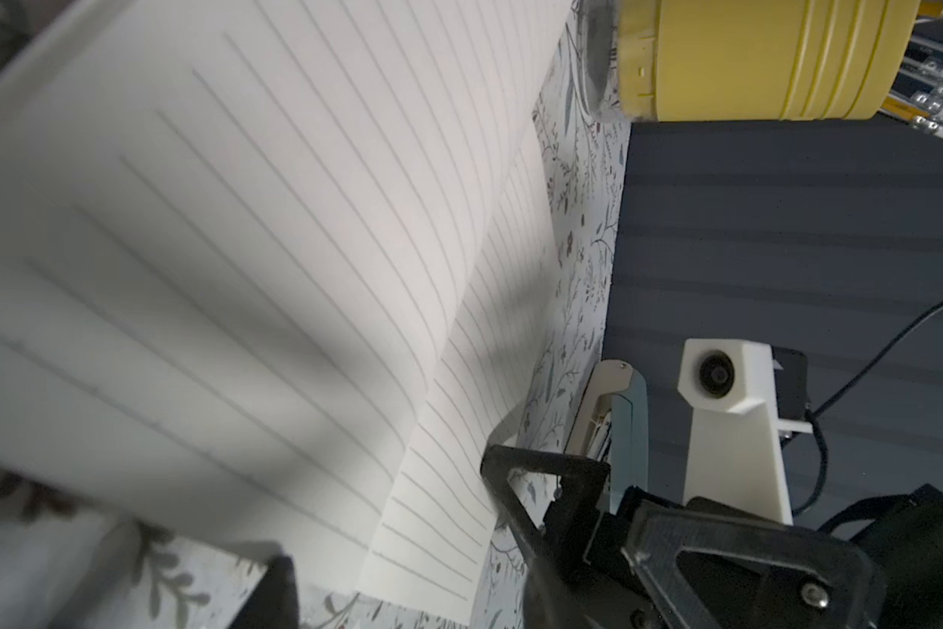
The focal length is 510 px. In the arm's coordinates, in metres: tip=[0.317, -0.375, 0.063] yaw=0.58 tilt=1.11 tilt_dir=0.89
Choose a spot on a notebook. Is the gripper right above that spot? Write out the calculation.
Notebook: pixel (165, 271)
Spot straight below the gripper: (256, 525)
Offset right in the image ~ -0.020 m
Offset up in the image ~ 0.056 m
Image right, in the arm's axes = (cos(yaw), sin(yaw)) = (cos(0.58), sin(0.58)) = (0.836, 0.548)
Image up, in the arm's axes = (-sin(yaw), cos(yaw)) = (-0.548, 0.836)
Move = offset right * image right + offset up * image up = -0.020 * (0.836, 0.548) + 0.056 * (-0.548, 0.836) = (-0.047, 0.036) m
Target = tip + move = (0.317, -0.375) + (-0.047, 0.036) = (0.270, -0.339) m
Distance to move = sqrt((-0.047)**2 + 0.036**2) = 0.059 m
Lined up (within 0.02 m)? 0.059 >= 0.02, so no
